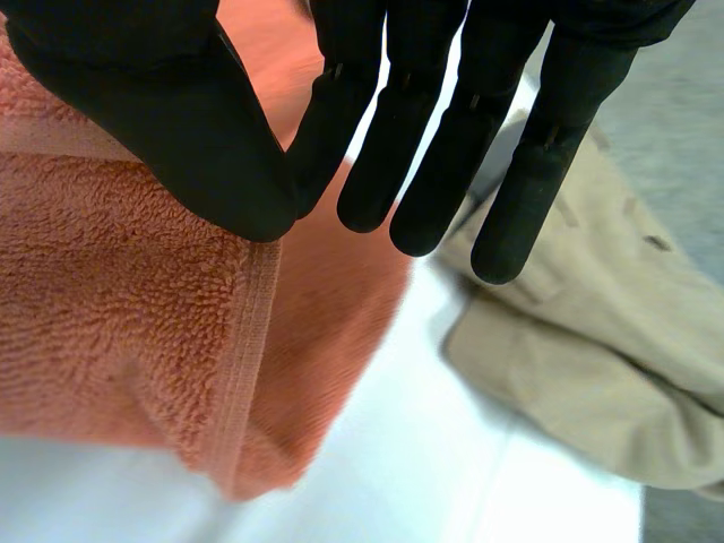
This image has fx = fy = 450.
Which one is less deep in the scene, the surface at 393,143 or the surface at 464,278? I'd say the surface at 393,143.
Which has the larger depth value, the surface at 536,502 or the surface at 393,427? That's the surface at 536,502.
Compute the depth of the surface at 709,325 in camera coordinates. Maybe 0.242 metres.
Find the depth of the surface at 582,391. I'd estimate 0.244 metres.
How far away from the viewer does the surface at 577,483 sit? The depth is 0.280 metres.
